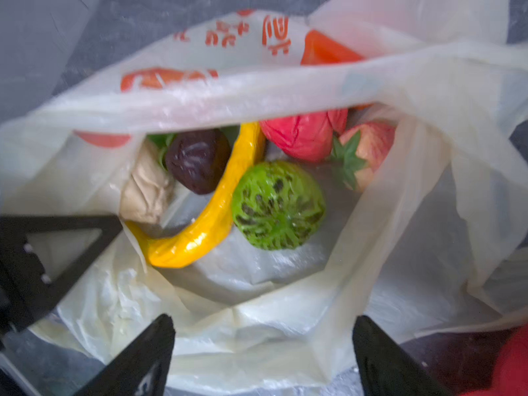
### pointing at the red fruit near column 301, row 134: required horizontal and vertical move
2.9cm right and 5.3cm up to line up with the red fruit near column 301, row 134.

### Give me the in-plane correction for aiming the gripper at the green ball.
The offset is 1.1cm right and 1.4cm up.

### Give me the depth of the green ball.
Estimated at 15.0cm.

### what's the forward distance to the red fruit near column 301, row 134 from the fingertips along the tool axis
10.7cm forward.

